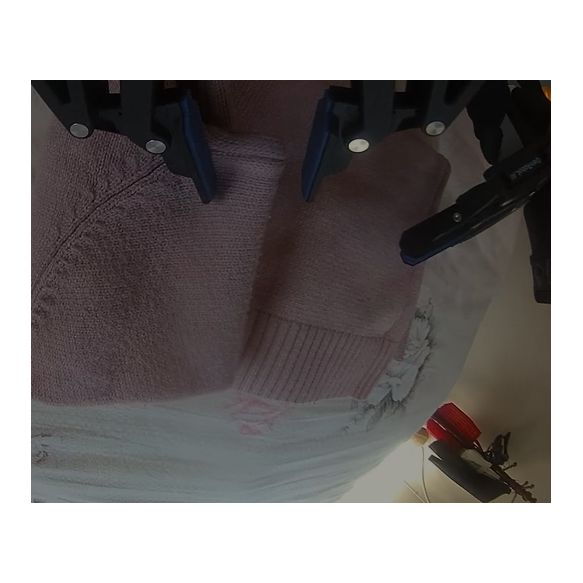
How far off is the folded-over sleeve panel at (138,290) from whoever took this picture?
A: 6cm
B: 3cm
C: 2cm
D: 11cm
D
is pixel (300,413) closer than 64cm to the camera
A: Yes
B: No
A
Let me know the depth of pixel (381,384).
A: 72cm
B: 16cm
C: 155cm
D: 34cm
D
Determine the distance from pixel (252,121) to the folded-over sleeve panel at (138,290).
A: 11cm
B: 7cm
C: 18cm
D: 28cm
A
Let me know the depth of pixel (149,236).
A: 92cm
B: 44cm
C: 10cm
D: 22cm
C
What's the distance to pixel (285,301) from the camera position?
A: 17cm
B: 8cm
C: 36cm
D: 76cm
A
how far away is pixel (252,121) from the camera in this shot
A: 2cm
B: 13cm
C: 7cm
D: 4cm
B
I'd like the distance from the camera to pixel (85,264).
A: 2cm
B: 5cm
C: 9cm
C
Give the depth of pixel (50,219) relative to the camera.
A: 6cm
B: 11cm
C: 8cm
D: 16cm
C
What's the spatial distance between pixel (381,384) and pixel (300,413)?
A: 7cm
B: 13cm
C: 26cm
B
